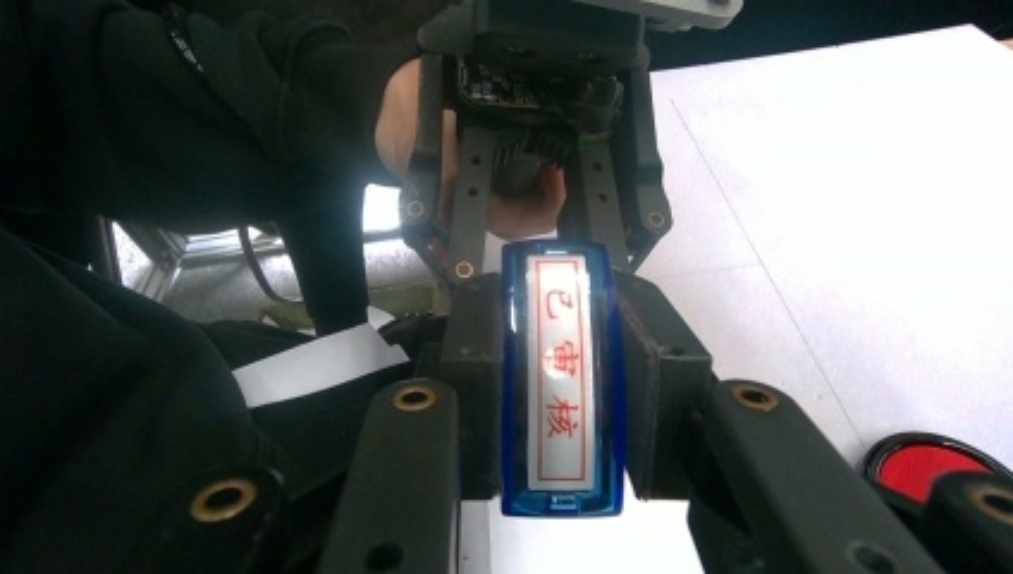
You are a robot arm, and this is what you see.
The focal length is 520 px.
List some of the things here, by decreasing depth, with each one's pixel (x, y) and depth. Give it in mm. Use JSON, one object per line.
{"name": "white paper strip", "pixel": [342, 357], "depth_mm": 354}
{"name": "red ink pad", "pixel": [906, 465], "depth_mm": 232}

